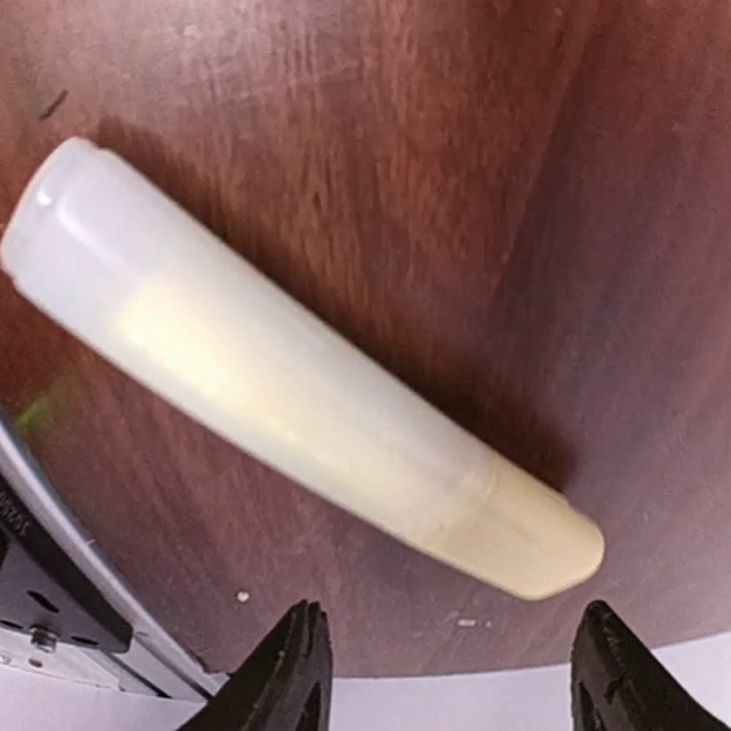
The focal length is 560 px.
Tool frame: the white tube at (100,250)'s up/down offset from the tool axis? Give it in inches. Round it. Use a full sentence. In the tool frame, the up-or-down offset from the tool line to the white tube at (100,250) is 3 in up.
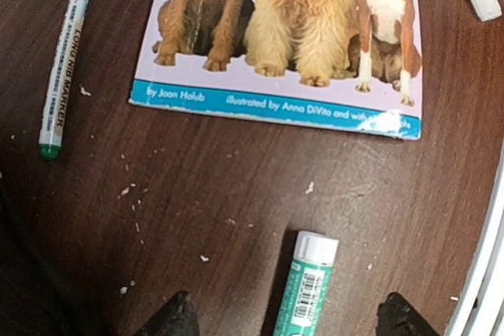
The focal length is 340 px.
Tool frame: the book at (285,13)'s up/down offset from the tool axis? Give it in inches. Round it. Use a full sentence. In the tool frame, the up-or-down offset from the tool line to the book at (285,13) is 3 in up.
